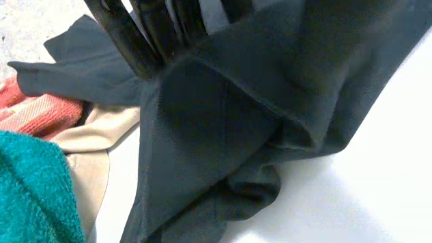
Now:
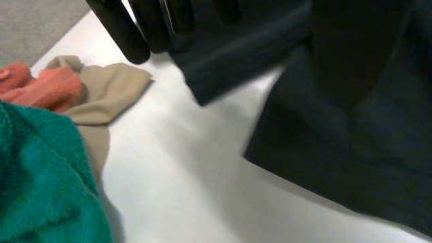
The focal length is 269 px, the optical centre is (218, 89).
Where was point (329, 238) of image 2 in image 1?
out of view
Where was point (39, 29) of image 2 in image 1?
[52, 37]
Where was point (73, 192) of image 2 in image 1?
out of view
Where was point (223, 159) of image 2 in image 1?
[256, 217]
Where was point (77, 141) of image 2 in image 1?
[63, 179]
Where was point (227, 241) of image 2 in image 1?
out of view
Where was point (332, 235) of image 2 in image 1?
out of view
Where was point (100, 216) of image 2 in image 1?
out of view
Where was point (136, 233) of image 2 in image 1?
out of view
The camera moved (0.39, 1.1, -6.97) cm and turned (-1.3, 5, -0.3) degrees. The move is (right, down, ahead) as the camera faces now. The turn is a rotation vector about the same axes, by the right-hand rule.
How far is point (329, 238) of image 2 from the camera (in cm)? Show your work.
Match in image 1: out of view, so can't triangulate
Estimated depth ≈ 16.4 cm
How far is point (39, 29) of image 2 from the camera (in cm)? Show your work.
Match in image 1: (52, 37)
Lens distortion: small
Without the rotation = (52, 37) rotated by (1.3, -5, 0.3) degrees = (17, 26)
Shift in x = 17 − 39 = -22 px
Pixels from centre = 17 − 218 = -201 px
Depth = (focal length × move right − pixels from centre × move ahead) ÷ shift = (269 × 0.39 − (-201) × (-6.97)) ÷ (-22) = (104.91 − 1400.97) ÷ (-22) = -1296.06 ÷ (-22) = 58.9 cm
